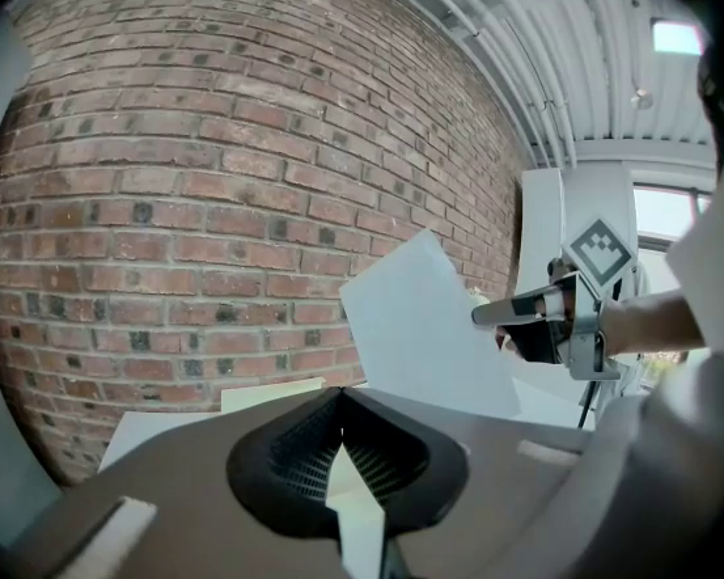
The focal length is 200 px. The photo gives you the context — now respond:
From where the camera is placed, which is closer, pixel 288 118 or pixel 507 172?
pixel 288 118

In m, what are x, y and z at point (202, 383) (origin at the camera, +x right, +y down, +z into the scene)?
(-0.330, 0.197, 0.311)

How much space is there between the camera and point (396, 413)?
7.8 centimetres

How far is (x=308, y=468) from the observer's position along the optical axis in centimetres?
6.9

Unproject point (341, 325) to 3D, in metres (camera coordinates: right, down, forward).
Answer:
(-0.052, 0.091, 0.489)

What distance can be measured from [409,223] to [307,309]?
15.17 inches

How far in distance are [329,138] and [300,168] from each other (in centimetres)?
11.0

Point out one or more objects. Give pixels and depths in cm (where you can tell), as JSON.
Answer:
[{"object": "sheet", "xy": [432, 336], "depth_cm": 24.0}, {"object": "pale cream open folder", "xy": [266, 397]}]

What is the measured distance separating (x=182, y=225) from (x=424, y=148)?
704mm

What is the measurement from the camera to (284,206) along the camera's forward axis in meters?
0.363

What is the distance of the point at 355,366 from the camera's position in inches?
21.22

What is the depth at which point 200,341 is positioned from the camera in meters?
0.306

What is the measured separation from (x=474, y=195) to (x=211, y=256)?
0.989 m

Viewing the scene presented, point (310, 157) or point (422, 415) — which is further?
point (310, 157)

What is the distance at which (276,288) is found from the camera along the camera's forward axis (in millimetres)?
382

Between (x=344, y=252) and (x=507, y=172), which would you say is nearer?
(x=344, y=252)

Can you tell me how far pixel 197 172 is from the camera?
255mm

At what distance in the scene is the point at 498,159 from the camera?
0.947 metres
